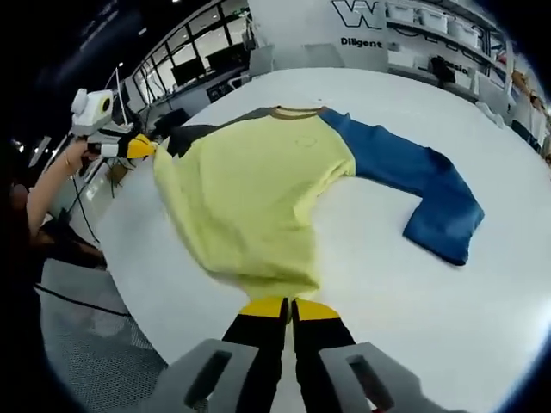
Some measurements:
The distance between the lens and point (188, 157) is 13.0 inches.
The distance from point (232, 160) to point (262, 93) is 16.4 inches.
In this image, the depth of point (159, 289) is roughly 7.0 inches.
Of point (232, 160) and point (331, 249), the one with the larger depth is point (232, 160).
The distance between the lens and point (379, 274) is 5.7 inches.
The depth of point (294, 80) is 23.1 inches.
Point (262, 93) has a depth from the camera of 20.8 inches.
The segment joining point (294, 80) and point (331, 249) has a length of 28.2 inches.
